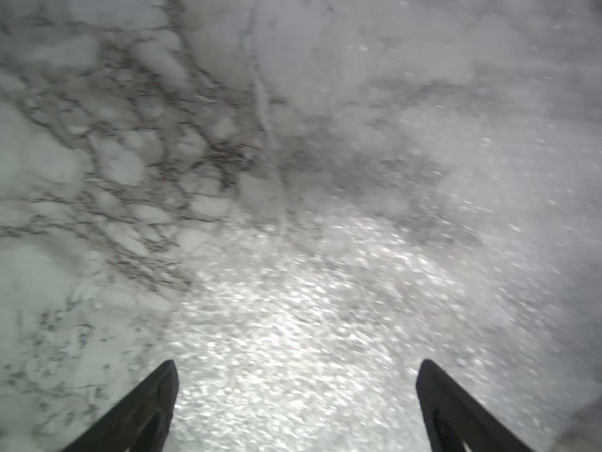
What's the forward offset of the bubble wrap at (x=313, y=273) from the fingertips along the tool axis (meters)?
0.082 meters along the approach axis.
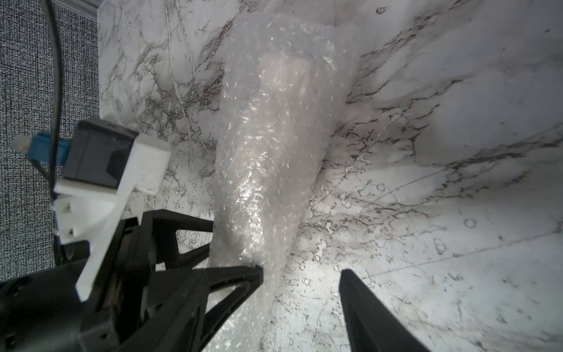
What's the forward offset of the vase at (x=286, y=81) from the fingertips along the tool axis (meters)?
0.078 meters along the approach axis.
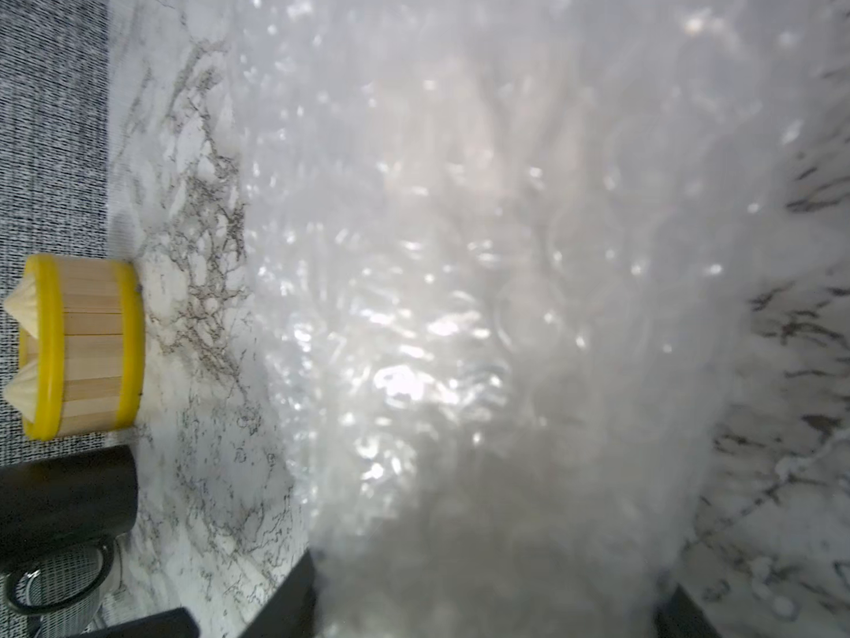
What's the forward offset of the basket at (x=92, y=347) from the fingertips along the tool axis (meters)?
0.226 meters along the approach axis.
